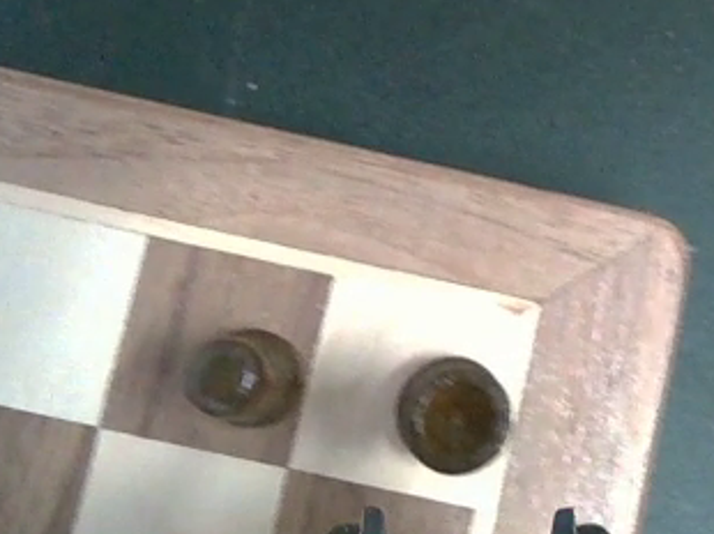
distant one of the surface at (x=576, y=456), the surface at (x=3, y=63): the surface at (x=3, y=63)
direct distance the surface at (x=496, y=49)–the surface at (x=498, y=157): 0.8 in
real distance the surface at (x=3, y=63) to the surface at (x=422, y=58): 3.1 in
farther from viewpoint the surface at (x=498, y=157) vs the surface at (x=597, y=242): the surface at (x=498, y=157)
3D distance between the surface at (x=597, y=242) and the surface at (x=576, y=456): 1.4 in
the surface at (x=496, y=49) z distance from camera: 6.8 in
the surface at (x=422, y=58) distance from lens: 6.8 in
